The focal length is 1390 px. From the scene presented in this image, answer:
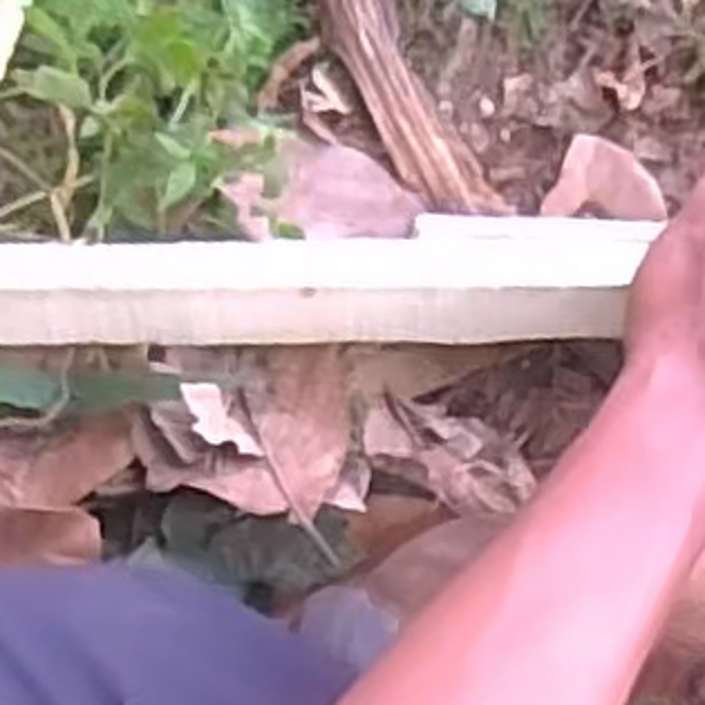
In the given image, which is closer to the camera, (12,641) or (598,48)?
(12,641)

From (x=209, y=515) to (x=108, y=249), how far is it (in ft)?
0.331

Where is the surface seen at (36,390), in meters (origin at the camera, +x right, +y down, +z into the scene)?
(-0.112, 0.014, 0.516)

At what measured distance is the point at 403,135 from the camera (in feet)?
1.797

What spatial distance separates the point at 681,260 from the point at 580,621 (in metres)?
0.160

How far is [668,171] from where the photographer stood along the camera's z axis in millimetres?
552

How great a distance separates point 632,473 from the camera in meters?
0.399

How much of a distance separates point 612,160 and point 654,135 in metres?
0.023

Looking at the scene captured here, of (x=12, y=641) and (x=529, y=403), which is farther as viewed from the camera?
(x=529, y=403)

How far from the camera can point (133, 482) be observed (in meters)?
0.503

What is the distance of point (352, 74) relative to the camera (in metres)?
0.547

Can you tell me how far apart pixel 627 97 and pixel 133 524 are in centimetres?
25.1

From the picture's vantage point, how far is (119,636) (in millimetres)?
358

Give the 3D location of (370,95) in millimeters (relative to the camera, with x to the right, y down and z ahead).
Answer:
(8, -99, 546)

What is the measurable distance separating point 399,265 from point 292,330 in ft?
0.147

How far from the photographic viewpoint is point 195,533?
50.1 cm

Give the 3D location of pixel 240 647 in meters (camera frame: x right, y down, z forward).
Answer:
(-0.031, 0.082, 0.389)

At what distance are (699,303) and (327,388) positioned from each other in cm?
13.7

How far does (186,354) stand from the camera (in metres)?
0.517

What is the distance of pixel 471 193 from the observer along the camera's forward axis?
549mm

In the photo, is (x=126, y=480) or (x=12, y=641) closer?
(x=12, y=641)
